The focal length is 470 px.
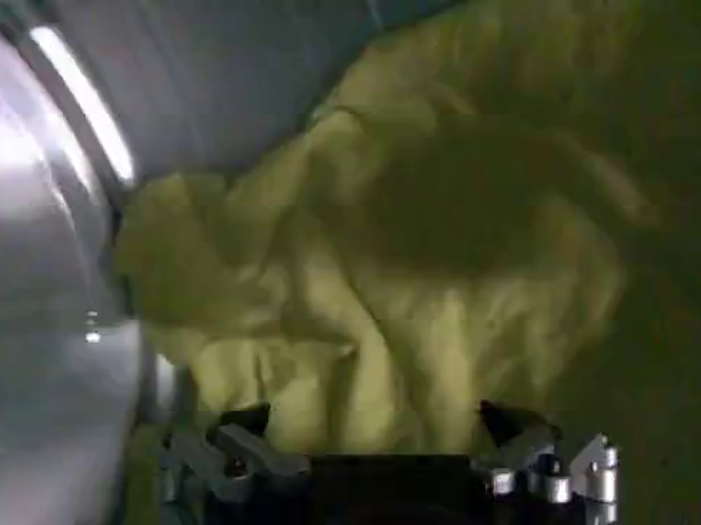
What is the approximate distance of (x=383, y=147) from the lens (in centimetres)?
27.2

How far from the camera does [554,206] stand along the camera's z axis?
26.3 cm

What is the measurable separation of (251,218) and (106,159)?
0.09m

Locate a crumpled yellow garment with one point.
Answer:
(377, 287)

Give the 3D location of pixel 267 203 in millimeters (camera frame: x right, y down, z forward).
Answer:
(-48, -34, 272)

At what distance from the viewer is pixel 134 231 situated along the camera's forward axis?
26.4cm

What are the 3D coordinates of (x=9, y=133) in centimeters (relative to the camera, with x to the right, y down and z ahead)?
(-17.8, -6.7, 24.5)

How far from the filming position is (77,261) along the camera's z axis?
0.877 feet

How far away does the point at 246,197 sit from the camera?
27.1cm

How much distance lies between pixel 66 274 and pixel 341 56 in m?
0.20

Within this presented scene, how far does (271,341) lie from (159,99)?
0.15 metres

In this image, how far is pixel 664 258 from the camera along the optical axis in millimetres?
253

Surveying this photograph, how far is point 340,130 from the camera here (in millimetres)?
270

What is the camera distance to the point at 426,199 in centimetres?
27.2

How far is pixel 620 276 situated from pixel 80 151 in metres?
0.31
